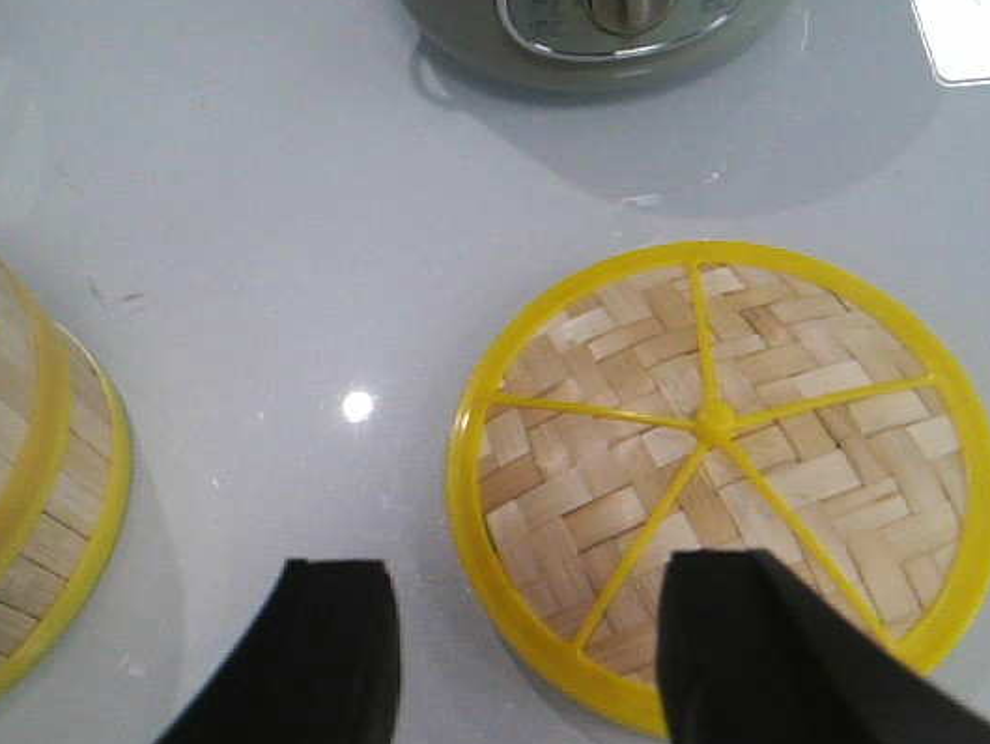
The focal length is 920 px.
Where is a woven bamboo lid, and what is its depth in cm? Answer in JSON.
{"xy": [718, 395], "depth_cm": 37.1}
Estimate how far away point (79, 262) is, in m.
0.496
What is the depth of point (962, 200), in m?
0.455
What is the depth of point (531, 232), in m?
0.474
